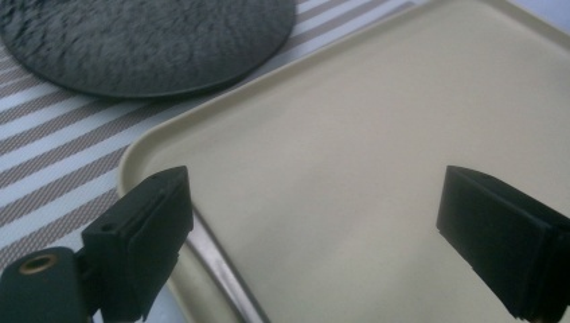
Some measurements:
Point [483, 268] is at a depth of 7.8 centimeters.
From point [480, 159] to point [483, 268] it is 14.8 centimeters.
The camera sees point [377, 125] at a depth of 20.3 centimeters.
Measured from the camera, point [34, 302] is 4.9 centimeters away.
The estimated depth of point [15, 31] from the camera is 19.1 centimeters.
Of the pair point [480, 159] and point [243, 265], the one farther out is point [480, 159].
